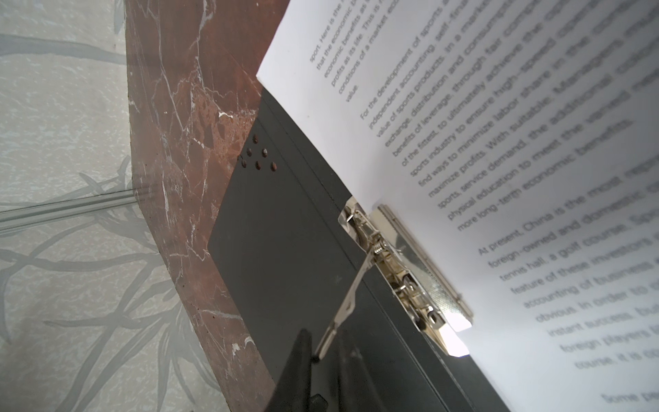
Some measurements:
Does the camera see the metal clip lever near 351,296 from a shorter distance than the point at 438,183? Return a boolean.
false

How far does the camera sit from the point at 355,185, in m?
0.138 meters

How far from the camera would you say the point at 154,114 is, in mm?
363 millimeters

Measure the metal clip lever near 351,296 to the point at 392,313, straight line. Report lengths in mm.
30 millimeters

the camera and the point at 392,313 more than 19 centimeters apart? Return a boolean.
false

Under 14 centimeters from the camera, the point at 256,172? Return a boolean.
false

